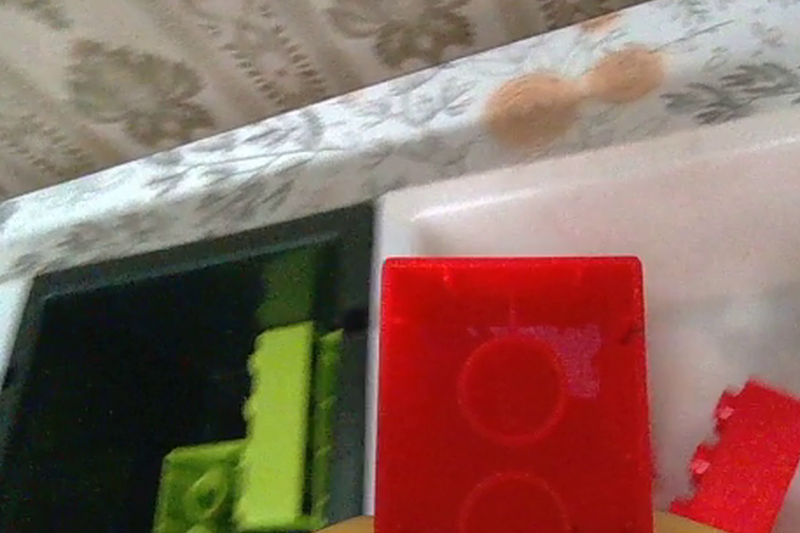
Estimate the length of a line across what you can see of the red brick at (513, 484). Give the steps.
Actual size ≈ 3.0 cm
Edge pixels: (376, 484), (650, 484)
Size in pixels = 650 − 376 = 274 px
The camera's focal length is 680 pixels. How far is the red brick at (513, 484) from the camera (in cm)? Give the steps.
Distance = focal length × actual size ÷ size in pixels = 680 × 3.0 ÷ 274 = 7.4 cm
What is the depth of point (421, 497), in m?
0.08
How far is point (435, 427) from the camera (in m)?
0.08
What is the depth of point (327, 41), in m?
0.31
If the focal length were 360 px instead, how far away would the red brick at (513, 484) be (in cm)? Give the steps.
Distance = focal length × actual size ÷ size in pixels = 360 × 3.0 ÷ 274 = 3.9 cm
